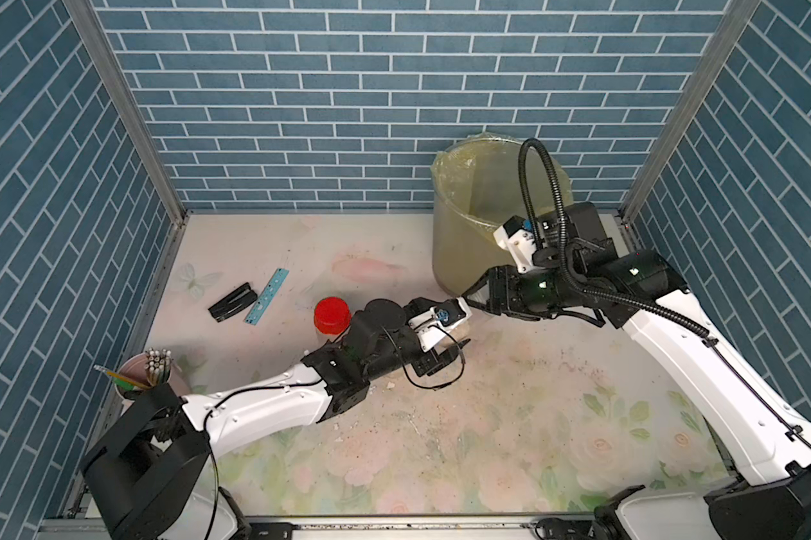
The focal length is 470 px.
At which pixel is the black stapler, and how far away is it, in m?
(240, 298), 1.034 m
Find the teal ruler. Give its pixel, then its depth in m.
(269, 293), 1.074 m
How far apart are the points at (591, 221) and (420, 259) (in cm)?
59.9
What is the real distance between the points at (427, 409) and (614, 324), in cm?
47.4
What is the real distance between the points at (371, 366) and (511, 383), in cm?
40.8
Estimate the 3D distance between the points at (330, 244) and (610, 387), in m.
0.688
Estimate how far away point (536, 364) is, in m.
0.969
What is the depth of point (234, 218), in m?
1.240
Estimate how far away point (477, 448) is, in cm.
85.9
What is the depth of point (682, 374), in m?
0.475
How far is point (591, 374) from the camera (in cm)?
95.5
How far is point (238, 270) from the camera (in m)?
1.118
